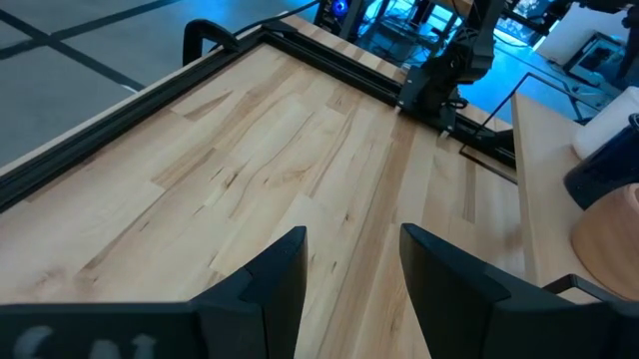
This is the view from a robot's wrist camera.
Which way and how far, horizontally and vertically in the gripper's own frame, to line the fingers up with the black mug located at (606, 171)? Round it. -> To line the gripper up with the black mug located at (606, 171) in its own frame, it should move 30 centimetres right and 5 centimetres down.
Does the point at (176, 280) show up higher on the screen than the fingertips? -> No.
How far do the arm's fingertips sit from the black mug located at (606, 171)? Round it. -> The black mug located at (606, 171) is 39 centimetres away.
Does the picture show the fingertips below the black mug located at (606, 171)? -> Yes.
